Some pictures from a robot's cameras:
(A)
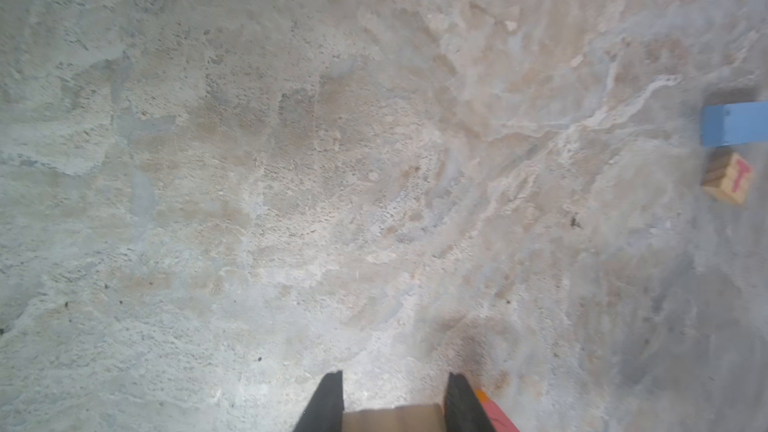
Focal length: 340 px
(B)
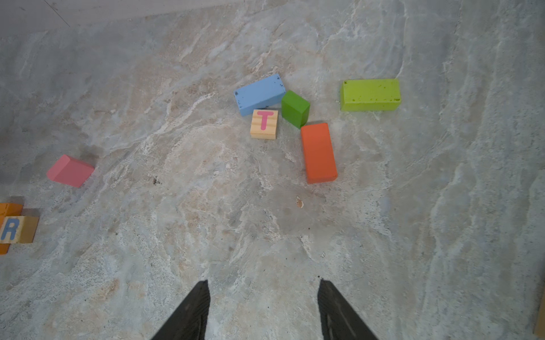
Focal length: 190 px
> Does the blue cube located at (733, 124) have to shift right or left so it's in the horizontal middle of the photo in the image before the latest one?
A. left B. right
A
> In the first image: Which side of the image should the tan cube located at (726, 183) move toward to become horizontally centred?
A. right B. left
B
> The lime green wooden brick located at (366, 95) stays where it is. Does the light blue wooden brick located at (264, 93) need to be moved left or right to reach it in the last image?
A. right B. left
A
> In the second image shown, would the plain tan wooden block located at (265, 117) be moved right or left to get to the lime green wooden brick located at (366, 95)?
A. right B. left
A
